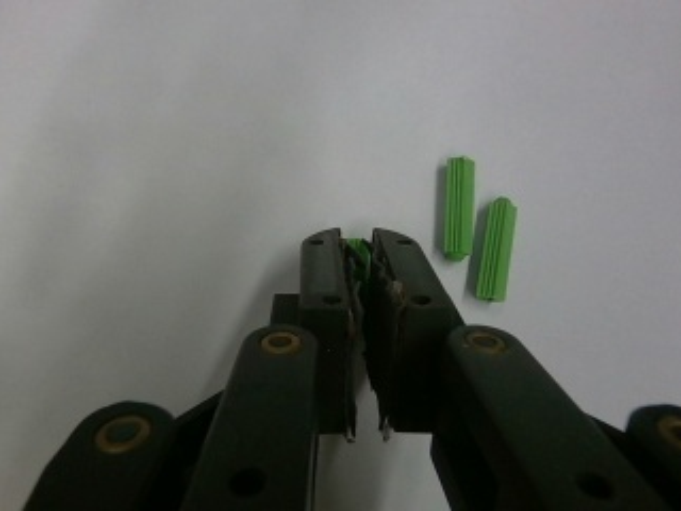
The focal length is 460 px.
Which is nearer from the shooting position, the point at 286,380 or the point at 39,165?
the point at 286,380

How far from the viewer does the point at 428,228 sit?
120 millimetres

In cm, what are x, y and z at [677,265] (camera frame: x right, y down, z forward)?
(8.8, 0.3, 12.6)

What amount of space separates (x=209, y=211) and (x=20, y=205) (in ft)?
0.15

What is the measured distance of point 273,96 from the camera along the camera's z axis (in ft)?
0.40

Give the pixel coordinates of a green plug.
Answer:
(358, 252)

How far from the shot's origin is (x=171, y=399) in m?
0.10

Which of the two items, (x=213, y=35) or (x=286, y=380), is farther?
(x=213, y=35)

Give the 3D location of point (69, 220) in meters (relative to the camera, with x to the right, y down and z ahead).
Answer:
(-0.067, -0.009, 0.110)

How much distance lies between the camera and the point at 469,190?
11.9 centimetres

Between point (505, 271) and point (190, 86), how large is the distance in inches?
3.69

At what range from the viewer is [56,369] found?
0.10 meters

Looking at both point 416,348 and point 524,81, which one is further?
point 524,81

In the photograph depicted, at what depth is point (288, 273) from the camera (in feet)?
0.37

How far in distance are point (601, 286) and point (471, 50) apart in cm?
7.3

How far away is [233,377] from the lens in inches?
2.51

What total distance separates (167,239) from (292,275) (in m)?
0.03

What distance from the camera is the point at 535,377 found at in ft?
0.22
